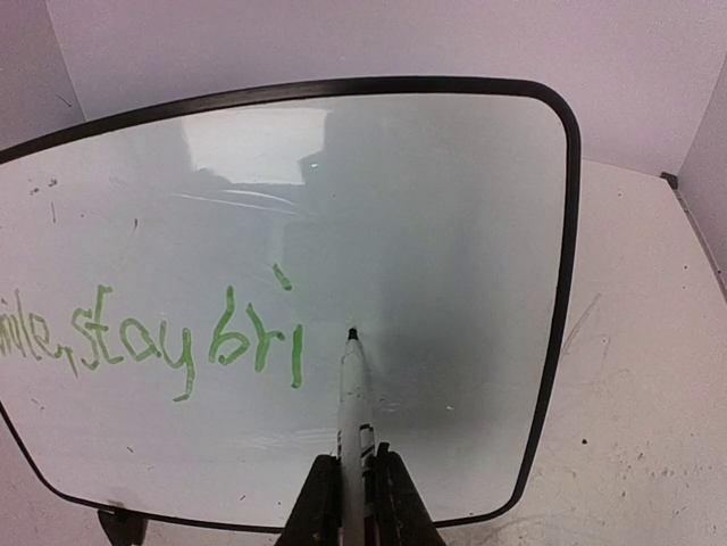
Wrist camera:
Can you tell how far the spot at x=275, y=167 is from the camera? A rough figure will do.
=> 12 cm
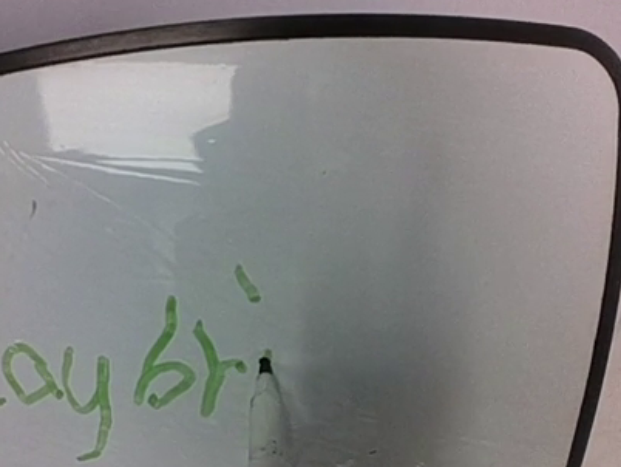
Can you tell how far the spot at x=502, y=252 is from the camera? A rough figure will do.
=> 13 cm
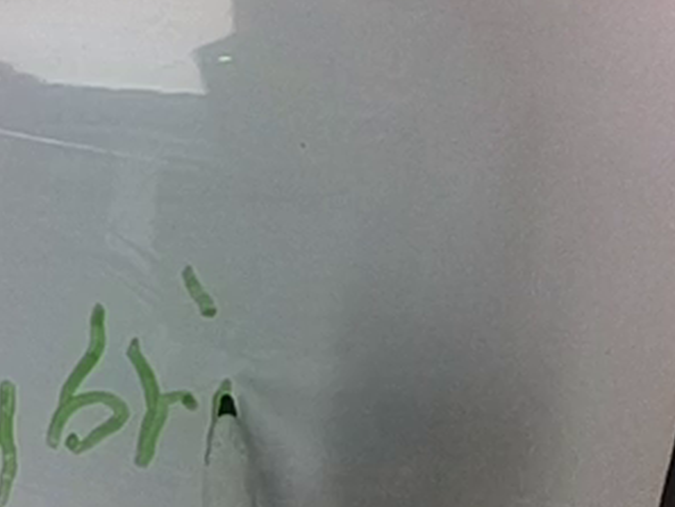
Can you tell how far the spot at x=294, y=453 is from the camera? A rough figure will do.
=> 15 cm
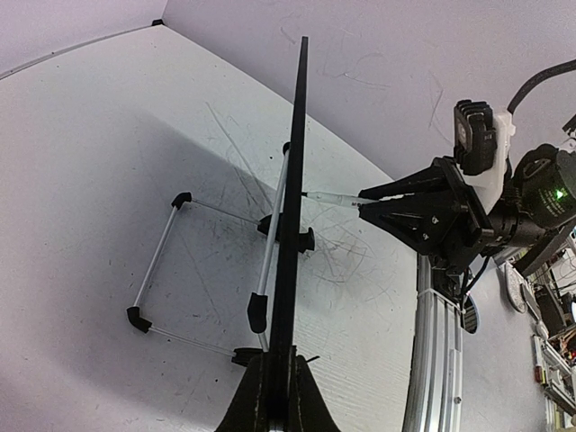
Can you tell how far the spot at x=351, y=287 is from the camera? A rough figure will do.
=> 38 cm
